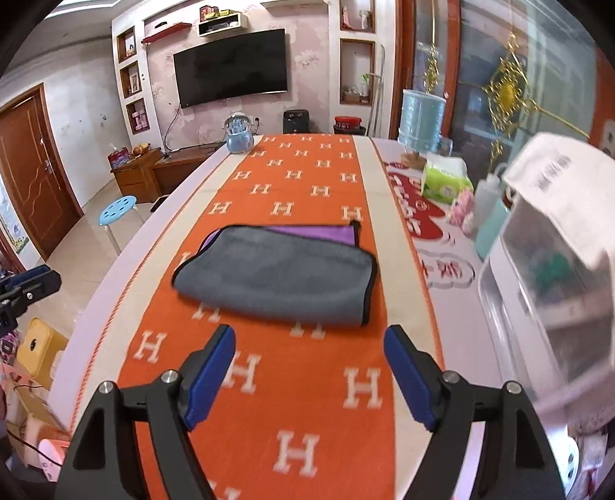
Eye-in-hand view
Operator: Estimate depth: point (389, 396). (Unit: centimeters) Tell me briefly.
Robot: Along the camera's viewing axis, point (389, 396) is 22.9 cm out.
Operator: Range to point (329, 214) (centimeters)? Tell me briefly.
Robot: The distance between the lens and point (329, 214) is 49.5 cm.
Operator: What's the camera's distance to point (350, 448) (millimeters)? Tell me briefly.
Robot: Relative to the camera, point (350, 448) sits at a depth of 188 mm.
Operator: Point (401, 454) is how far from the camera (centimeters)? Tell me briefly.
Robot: Along the camera's viewing axis, point (401, 454) is 17.4 cm out.
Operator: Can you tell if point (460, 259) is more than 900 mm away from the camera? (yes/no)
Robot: no
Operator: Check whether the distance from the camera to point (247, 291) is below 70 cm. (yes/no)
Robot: yes
